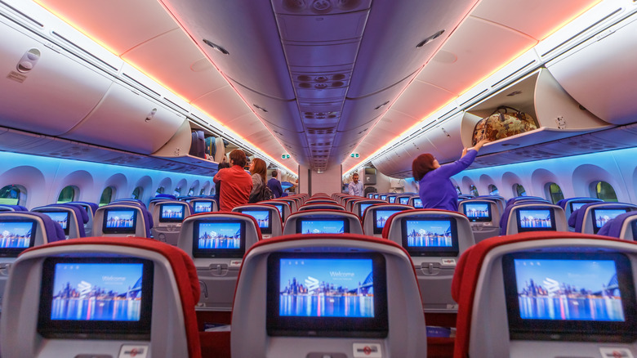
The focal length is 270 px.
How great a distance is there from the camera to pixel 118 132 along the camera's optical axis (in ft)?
18.1

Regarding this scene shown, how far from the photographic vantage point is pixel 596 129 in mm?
4660

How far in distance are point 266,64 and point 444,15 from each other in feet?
5.75

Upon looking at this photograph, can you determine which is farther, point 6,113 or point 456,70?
point 456,70

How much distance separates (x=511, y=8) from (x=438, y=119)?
4.22 m

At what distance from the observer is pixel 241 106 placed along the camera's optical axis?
831 centimetres

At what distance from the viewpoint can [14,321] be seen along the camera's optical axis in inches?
45.4

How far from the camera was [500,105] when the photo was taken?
6234 millimetres

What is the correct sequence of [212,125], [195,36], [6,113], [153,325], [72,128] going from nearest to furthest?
[153,325]
[195,36]
[6,113]
[72,128]
[212,125]

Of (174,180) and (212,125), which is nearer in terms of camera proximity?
(212,125)

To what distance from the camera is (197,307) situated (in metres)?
2.70

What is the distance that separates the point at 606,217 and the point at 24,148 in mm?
9388

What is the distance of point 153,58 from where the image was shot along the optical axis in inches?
192

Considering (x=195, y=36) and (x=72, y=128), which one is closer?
(x=195, y=36)

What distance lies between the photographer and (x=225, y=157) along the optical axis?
1198 centimetres

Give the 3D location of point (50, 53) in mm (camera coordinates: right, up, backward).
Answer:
(-3309, 1546, -3363)

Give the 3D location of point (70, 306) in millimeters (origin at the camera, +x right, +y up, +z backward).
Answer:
(-1127, -578, -1240)

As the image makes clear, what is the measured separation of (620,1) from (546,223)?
270 cm

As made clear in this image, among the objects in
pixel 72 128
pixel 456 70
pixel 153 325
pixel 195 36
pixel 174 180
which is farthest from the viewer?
pixel 174 180

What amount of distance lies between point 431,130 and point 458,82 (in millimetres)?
2733

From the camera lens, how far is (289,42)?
251cm

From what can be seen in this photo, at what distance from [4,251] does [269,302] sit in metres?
3.08

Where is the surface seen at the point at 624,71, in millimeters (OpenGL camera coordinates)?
(3742, 1314, -3336)
